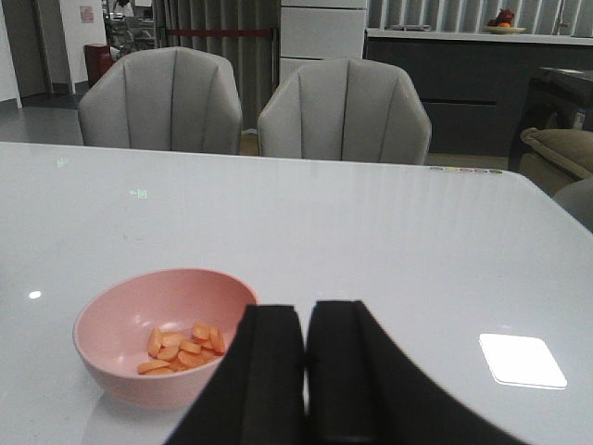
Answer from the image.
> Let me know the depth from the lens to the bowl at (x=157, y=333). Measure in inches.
15.2
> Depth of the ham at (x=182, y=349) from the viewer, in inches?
14.6
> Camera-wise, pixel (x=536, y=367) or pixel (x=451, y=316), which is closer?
pixel (x=536, y=367)
